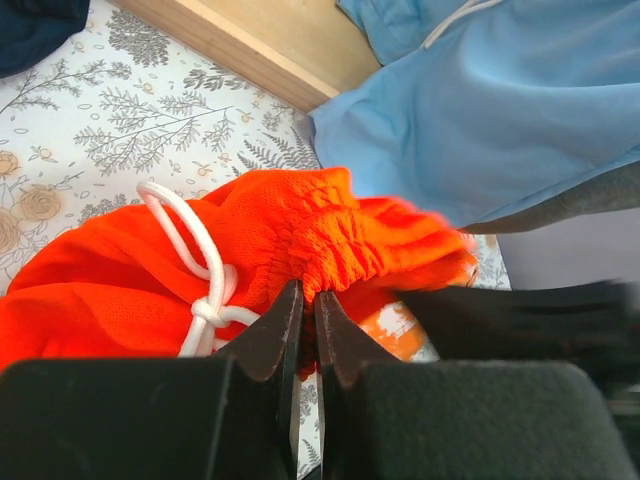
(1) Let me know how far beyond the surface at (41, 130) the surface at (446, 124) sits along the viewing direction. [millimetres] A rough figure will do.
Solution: 133mm.
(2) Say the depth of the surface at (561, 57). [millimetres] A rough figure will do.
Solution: 383mm.
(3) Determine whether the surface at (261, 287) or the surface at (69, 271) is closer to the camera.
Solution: The surface at (261, 287).
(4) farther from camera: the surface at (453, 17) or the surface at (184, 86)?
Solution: The surface at (453, 17).
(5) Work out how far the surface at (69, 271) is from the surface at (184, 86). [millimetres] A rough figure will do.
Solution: 276mm.
